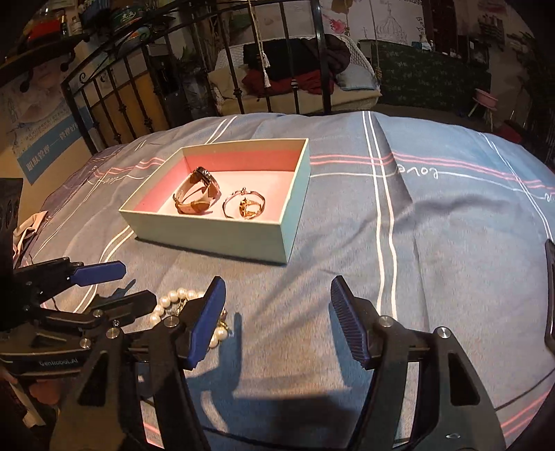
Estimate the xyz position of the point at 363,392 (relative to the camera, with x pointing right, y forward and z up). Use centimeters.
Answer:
(5.2, 9.0, -10.1)

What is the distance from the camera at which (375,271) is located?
154 mm

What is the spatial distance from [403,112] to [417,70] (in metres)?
0.590

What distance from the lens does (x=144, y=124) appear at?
782 millimetres

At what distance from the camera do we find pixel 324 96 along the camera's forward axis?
2.375ft

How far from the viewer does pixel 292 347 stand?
4.84 inches

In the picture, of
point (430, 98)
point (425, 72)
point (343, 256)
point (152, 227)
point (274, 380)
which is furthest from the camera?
point (430, 98)

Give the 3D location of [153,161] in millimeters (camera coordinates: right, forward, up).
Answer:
(-245, 361, 124)

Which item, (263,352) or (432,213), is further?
(432,213)

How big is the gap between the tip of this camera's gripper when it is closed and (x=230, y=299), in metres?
0.053

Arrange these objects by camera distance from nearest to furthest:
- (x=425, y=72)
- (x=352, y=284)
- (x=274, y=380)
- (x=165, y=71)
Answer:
1. (x=274, y=380)
2. (x=352, y=284)
3. (x=165, y=71)
4. (x=425, y=72)

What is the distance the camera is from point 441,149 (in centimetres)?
25.9

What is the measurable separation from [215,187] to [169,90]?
1326 millimetres

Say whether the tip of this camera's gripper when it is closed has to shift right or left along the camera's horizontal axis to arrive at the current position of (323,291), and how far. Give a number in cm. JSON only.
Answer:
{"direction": "right", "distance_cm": 3.3}

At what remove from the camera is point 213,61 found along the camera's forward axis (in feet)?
4.860

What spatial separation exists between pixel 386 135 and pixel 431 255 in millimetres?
235

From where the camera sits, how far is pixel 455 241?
0.154 m

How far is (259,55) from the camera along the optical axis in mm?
597

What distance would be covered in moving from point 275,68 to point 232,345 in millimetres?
1494

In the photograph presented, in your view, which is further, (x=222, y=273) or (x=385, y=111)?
(x=385, y=111)

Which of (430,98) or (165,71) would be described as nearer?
(165,71)

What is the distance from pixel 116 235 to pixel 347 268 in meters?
0.289

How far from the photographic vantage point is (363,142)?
31.0 centimetres

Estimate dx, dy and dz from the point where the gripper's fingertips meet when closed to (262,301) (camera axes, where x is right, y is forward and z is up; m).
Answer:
(-0.012, 0.024, -0.022)

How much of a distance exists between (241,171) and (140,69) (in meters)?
0.857

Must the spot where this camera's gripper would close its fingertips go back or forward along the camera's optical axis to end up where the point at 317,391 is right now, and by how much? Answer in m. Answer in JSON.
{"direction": "back", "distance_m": 0.032}

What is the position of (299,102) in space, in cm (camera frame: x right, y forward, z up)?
(14.0, 114.1, 73.5)
